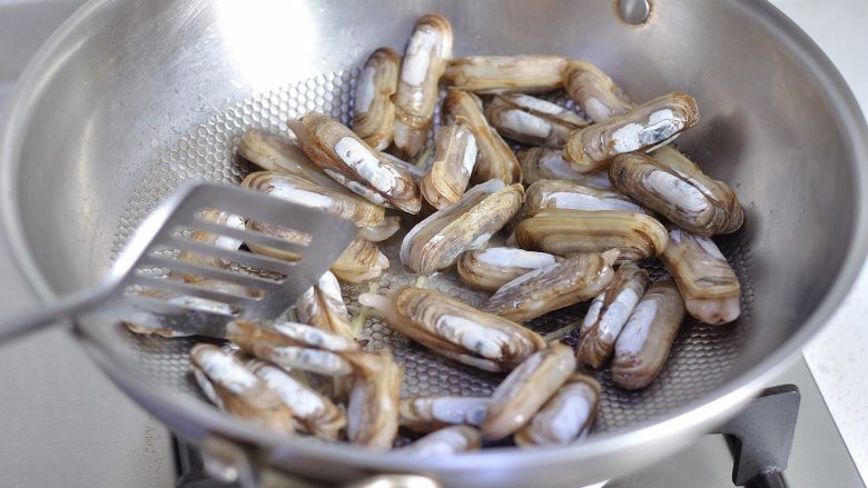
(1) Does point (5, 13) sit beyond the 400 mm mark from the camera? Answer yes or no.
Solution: yes
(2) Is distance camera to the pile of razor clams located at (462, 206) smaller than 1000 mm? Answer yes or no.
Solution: yes
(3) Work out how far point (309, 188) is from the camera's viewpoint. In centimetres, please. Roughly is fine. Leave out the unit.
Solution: 56
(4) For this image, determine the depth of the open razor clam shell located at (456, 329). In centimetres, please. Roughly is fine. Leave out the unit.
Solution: 50
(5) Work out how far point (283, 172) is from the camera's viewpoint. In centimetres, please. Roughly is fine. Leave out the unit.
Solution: 57
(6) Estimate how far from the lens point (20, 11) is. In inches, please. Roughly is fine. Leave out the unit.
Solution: 27
